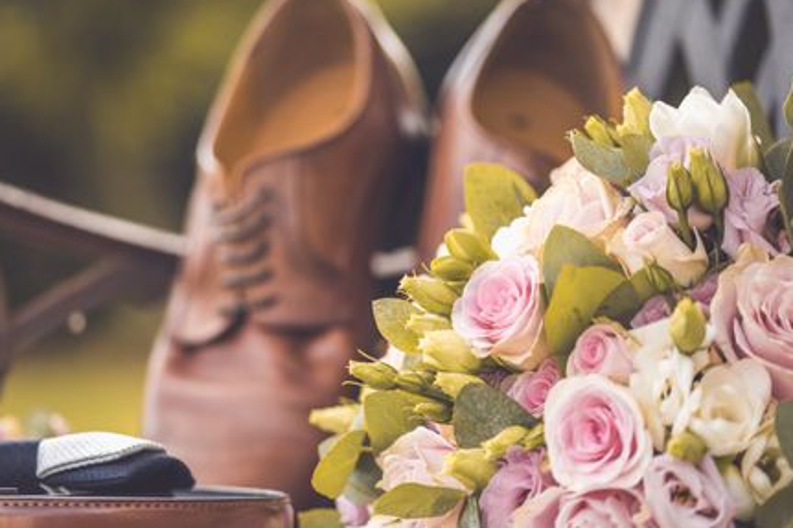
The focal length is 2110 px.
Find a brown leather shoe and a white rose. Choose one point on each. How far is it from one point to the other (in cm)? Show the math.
Brown leather shoe: at (284, 236), depth ≈ 89.1 cm
White rose: at (565, 210), depth ≈ 64.3 cm
Gap in the image plane ≈ 9.2 cm
Depth gap = 89.1 − 64.3 = 24.8 cm
Total distance = √(gap in the image plane² + depth gap²) = √(9.2² + 24.8²) = 26.5 cm
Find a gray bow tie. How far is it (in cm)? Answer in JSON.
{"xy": [22, 466], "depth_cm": 67.3}
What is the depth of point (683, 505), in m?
0.595
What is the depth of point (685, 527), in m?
0.589
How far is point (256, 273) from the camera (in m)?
0.894
